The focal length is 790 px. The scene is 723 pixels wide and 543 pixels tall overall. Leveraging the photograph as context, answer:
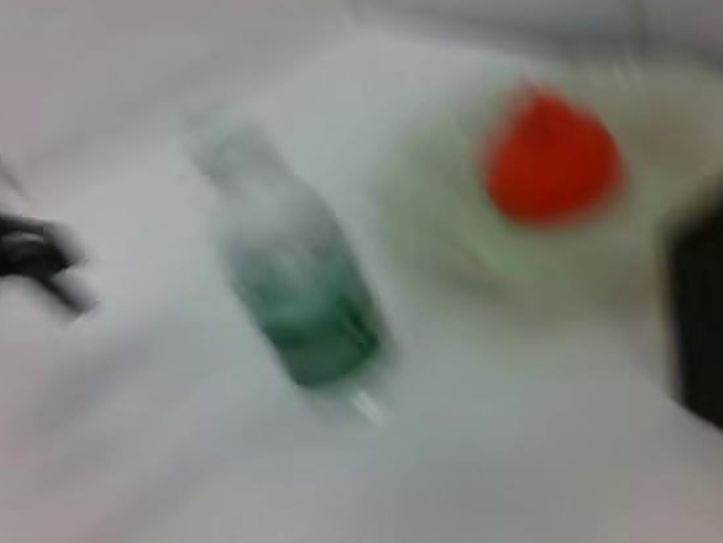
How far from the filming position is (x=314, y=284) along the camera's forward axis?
0.36 meters

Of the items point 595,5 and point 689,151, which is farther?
point 595,5

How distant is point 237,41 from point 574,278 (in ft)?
1.86

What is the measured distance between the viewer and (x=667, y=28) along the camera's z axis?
57.7 centimetres

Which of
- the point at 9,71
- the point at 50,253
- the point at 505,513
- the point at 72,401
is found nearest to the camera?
the point at 505,513

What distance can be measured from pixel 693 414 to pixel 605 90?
0.25 m

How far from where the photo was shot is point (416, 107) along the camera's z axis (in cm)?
68.9

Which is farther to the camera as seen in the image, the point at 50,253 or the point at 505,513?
the point at 50,253

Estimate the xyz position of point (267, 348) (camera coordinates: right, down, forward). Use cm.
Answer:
(-6.0, 4.9, 50.2)

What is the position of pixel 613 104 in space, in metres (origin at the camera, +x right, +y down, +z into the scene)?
(0.164, -0.109, 0.515)

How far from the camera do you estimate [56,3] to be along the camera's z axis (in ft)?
2.54

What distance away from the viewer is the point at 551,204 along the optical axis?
46.3 cm

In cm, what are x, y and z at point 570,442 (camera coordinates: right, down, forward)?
(9.8, 8.0, 36.7)

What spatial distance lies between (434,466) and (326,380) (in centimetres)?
6.8

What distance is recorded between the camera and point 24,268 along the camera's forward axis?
1.399 feet

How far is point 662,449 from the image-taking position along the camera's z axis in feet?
1.14

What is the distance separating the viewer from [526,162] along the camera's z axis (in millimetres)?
465

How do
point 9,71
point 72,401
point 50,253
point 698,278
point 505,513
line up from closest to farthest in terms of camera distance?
point 698,278 < point 505,513 < point 50,253 < point 72,401 < point 9,71

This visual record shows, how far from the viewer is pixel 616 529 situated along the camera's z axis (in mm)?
327

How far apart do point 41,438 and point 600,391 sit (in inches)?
13.65

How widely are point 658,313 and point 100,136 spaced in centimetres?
63.3

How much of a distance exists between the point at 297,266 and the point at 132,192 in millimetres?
446

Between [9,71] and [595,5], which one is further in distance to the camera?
[9,71]
